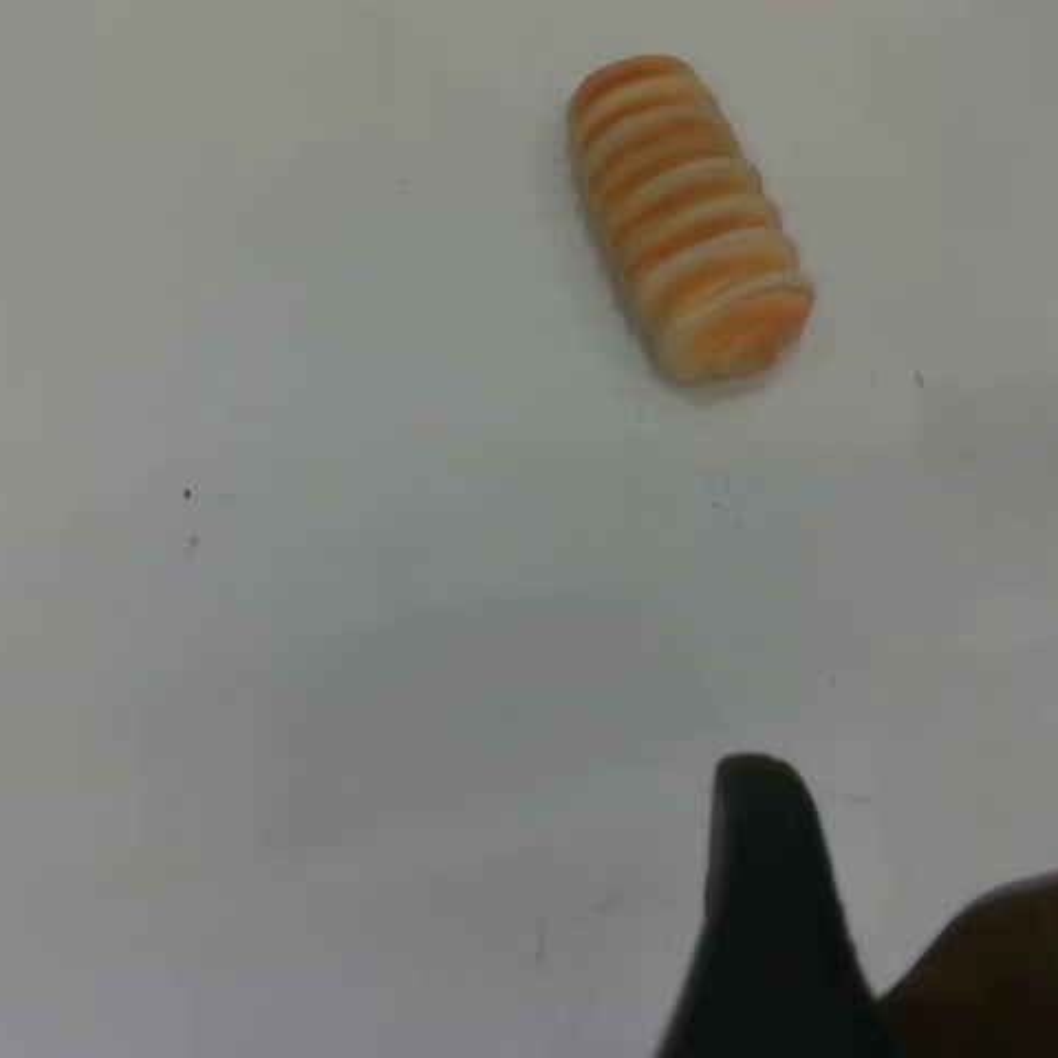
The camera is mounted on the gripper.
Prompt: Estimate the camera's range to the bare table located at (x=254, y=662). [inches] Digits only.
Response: 18.3

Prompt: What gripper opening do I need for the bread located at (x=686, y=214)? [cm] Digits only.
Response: 6.5

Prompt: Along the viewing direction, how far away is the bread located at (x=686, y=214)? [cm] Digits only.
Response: 49.1

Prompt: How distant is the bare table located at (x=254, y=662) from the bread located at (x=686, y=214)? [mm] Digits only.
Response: 222

